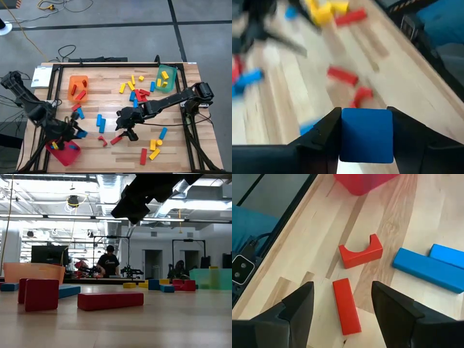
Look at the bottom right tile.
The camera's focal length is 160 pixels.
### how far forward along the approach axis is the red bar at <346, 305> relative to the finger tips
84 mm more.

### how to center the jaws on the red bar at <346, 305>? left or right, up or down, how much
Move 16 mm right and 76 mm down to align with the red bar at <346, 305>.

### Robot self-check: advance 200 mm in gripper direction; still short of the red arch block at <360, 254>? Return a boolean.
false

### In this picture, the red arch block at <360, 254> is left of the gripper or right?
Hmm, right.

